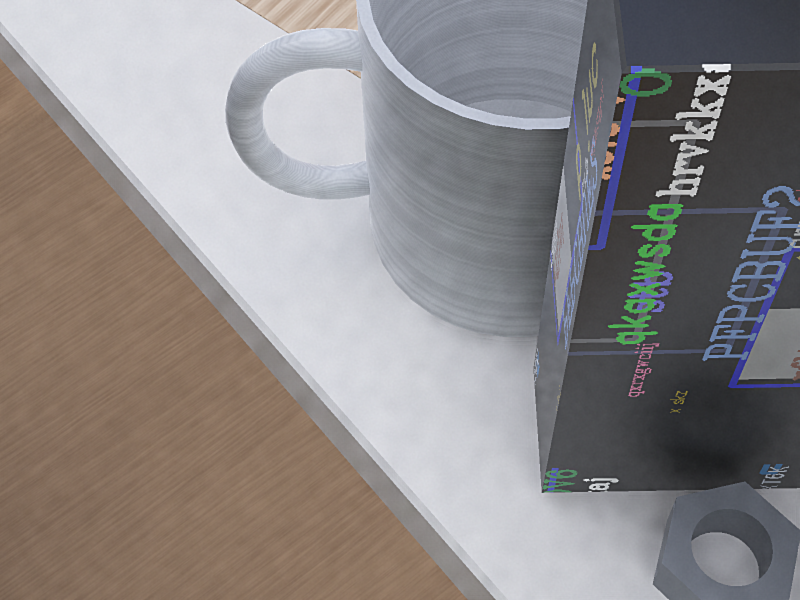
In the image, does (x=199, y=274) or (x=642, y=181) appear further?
(x=199, y=274)

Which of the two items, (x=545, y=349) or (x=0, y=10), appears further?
(x=0, y=10)

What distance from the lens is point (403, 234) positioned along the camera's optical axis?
38.4 centimetres

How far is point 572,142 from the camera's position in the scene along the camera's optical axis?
0.965 ft

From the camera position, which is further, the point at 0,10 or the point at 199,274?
the point at 0,10

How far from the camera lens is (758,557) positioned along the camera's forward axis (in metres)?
0.369

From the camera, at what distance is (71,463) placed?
1.248m

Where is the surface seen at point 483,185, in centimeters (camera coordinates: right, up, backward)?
(2.0, 2.8, -34.1)

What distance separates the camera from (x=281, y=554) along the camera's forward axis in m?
1.204

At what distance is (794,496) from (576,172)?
14.0 centimetres

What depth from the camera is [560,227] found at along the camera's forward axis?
32.0 centimetres

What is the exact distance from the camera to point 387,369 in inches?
15.79

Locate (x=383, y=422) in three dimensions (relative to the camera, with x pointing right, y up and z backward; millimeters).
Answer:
(-5, -34, -393)

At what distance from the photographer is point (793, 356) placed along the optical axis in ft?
1.024

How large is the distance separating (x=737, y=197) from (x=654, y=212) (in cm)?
1.5

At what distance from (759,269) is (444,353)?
13.9cm

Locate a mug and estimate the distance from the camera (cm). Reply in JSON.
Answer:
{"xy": [437, 151], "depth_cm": 33.8}
